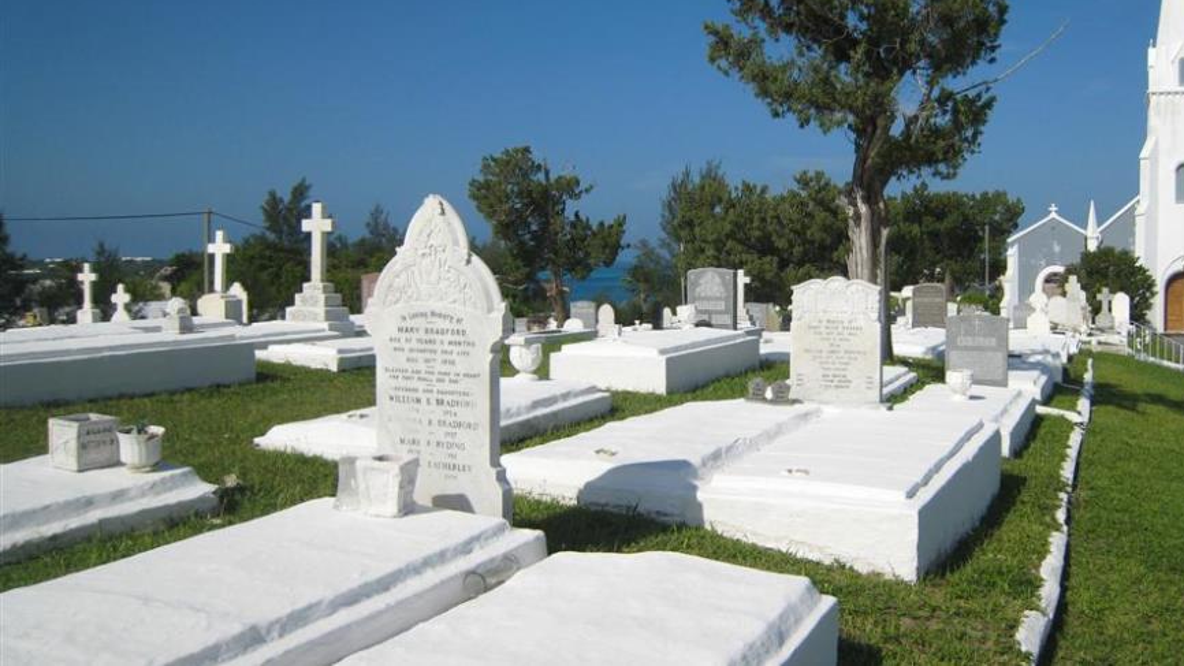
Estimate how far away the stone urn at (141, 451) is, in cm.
632.0
